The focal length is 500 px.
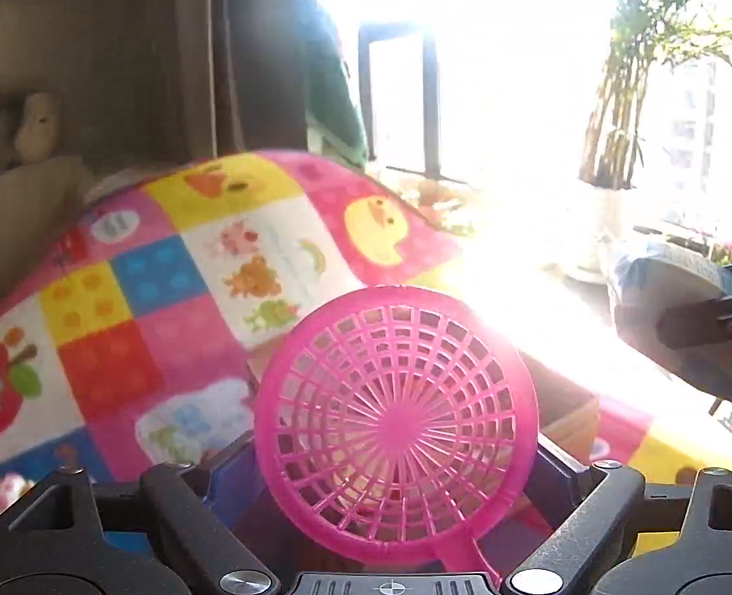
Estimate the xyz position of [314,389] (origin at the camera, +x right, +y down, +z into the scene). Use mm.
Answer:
(-14, 25, 132)

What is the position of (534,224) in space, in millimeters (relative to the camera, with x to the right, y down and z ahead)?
(800, -356, 2256)

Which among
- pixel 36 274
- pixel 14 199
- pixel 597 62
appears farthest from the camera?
pixel 597 62

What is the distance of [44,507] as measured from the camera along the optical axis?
0.250 ft

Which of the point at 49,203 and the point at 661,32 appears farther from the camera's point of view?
the point at 661,32

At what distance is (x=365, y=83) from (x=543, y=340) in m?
3.187

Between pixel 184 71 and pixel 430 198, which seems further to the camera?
pixel 430 198

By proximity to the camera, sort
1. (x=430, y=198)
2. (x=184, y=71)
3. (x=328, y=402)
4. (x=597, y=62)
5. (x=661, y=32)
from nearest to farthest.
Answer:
(x=328, y=402)
(x=184, y=71)
(x=661, y=32)
(x=597, y=62)
(x=430, y=198)

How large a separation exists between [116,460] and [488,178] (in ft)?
8.586

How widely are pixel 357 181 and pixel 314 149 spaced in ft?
3.056

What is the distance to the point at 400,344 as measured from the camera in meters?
0.132

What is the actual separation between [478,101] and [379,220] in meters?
2.156

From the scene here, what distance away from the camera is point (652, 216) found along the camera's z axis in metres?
1.865

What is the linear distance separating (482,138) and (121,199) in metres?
2.357

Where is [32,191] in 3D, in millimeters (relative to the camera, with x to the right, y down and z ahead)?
(-799, -260, 971)

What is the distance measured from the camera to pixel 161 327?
52.1cm

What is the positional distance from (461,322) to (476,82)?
274.9cm

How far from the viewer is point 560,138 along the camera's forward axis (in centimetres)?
217.2

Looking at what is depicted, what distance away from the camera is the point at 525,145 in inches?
94.20

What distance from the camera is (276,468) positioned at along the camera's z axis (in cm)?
12.2

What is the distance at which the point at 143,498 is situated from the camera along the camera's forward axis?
3.31 inches

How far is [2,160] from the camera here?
0.953m
